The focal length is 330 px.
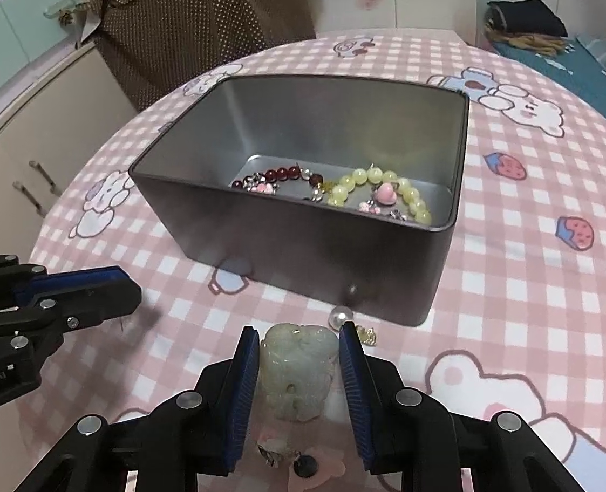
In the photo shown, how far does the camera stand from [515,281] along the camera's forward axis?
0.145 metres

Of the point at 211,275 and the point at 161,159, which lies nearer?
the point at 161,159

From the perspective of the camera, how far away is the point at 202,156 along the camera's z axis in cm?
19.0

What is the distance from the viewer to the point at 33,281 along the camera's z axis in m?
0.117

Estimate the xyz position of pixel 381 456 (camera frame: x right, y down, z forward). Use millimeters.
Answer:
(18, 47, 63)

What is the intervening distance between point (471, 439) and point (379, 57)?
36.7 cm

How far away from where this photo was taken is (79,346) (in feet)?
0.548

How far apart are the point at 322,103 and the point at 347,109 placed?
14mm

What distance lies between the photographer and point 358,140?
0.190 meters

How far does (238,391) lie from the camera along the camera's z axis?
3.23 inches

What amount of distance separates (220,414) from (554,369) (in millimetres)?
144

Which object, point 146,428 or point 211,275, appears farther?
point 211,275

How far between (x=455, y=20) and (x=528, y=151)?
1.447 m

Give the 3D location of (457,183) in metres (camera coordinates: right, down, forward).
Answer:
(0.051, -0.021, 0.101)

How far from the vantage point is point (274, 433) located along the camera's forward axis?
12.5cm

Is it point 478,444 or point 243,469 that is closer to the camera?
point 478,444

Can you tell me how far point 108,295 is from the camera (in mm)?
131
